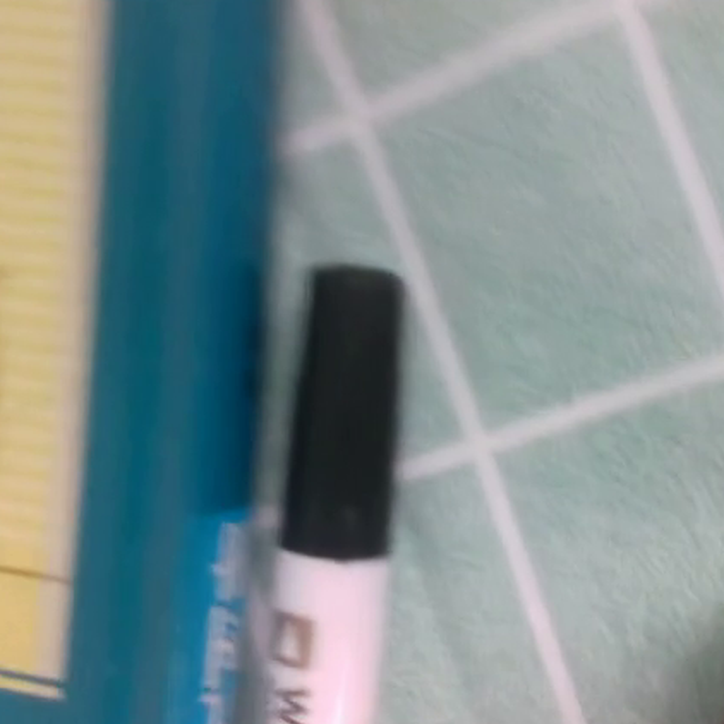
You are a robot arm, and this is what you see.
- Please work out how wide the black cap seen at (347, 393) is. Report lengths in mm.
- about 14 millimeters
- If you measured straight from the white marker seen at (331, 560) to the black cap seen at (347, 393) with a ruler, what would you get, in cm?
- about 2.2 centimeters
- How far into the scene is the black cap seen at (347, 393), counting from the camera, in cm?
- about 13.8 centimeters
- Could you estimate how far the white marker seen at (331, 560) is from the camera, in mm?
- about 138 millimeters
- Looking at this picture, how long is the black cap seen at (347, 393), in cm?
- about 3.9 centimeters
